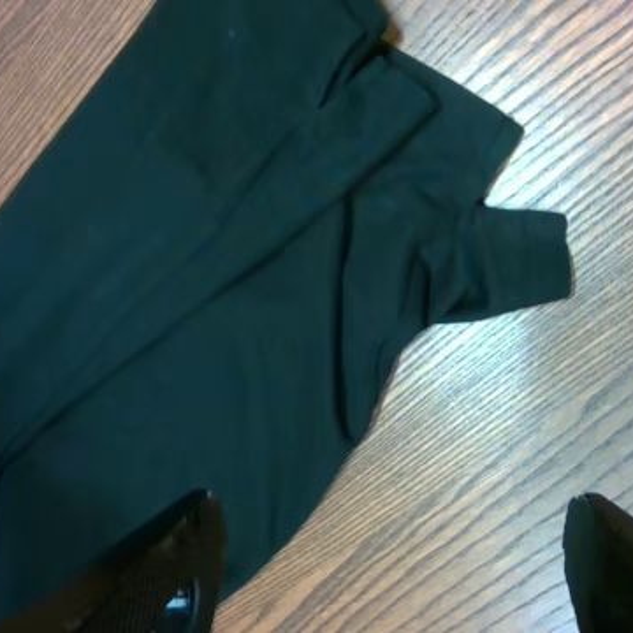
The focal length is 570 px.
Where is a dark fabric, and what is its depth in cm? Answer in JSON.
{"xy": [243, 229], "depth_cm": 31.6}
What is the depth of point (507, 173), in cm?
27.4
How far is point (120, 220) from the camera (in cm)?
33.8
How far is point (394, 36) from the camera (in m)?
0.28
